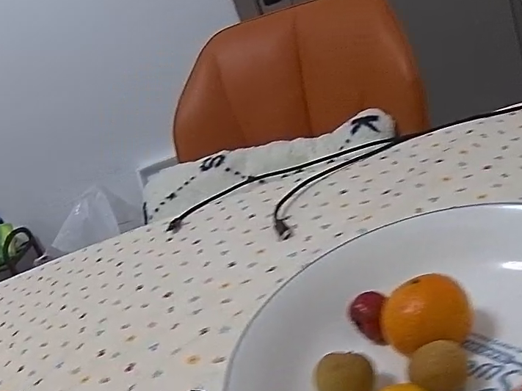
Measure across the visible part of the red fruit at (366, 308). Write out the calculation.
True size: about 2.3 cm
Opposite edges: (365, 337), (367, 291)
Size in pixels = sqrt((367 - 365)^2 + (337 - 291)^2) = 46 px
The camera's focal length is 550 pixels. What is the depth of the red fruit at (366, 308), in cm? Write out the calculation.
Distance from the camera = focal length * true size / size in pixels = 550 * 2.3 / 46 = 27.5 cm
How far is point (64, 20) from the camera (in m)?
1.48
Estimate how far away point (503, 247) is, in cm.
28.9
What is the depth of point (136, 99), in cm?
164.2
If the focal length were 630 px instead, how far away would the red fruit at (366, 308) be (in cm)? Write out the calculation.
Distance from the camera = focal length * true size / size in pixels = 630 * 2.3 / 46 = 31.5 cm
